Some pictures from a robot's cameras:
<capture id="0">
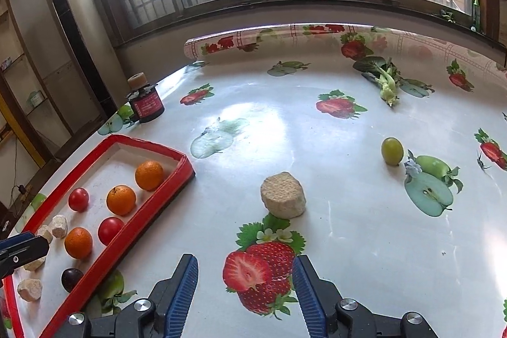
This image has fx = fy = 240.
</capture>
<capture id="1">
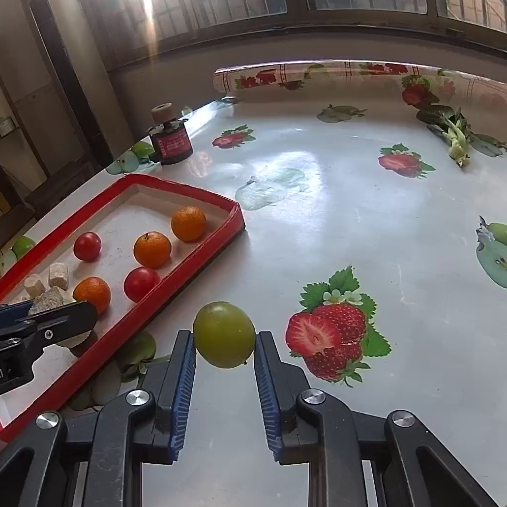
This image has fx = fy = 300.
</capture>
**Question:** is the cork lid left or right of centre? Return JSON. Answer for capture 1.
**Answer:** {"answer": "left"}

